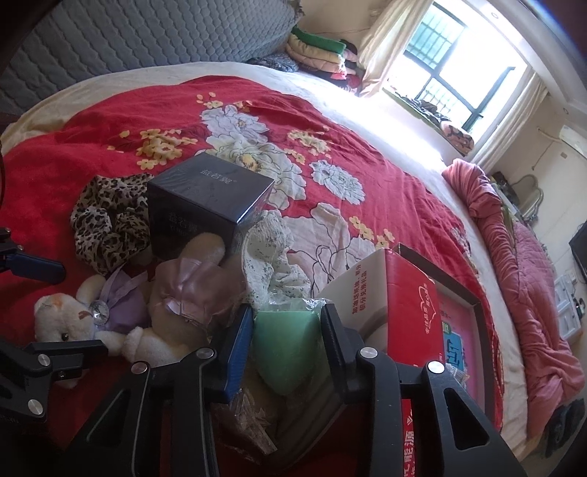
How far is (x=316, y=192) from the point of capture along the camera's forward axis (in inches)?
11.66

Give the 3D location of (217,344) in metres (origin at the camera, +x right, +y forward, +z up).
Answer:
(-0.031, 0.087, -0.039)

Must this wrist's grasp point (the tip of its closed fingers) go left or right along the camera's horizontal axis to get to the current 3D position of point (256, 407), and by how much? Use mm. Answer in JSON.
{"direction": "left", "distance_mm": 18}

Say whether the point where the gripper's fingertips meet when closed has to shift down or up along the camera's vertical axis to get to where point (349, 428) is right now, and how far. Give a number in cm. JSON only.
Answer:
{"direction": "down", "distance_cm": 4.0}

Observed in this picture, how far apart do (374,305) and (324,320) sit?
0.098 ft

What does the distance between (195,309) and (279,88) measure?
779 mm

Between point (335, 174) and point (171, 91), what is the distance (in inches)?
14.91

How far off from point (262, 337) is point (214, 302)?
3.3cm

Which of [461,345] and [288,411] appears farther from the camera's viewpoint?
[461,345]

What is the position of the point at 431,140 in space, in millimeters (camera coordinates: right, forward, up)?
(1786, 2191, 1391)

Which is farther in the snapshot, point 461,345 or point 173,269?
point 461,345

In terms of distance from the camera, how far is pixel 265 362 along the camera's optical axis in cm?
10.4

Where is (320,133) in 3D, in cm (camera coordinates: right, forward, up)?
(6.9, 44.5, 25.7)

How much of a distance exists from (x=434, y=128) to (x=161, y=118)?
9.889 feet

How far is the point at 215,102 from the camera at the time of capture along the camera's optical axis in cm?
37.9

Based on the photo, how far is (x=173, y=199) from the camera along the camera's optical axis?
0.13m

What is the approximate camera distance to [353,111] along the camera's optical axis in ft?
2.79

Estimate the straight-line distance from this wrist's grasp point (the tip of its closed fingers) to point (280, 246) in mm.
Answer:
46

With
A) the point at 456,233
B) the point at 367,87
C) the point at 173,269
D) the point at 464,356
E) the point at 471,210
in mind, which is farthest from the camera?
the point at 367,87

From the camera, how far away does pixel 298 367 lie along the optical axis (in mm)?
102

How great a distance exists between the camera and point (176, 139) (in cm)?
25.3

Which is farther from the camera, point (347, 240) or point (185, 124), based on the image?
point (185, 124)

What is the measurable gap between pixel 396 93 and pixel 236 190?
3.17 meters

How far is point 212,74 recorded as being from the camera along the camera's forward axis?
519mm

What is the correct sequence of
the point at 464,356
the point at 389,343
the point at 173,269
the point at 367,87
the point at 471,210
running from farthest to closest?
the point at 367,87 → the point at 471,210 → the point at 464,356 → the point at 173,269 → the point at 389,343

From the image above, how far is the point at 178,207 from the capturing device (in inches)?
5.24

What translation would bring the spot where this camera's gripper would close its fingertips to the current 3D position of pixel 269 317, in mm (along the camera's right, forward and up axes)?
(-11, -20, 3)
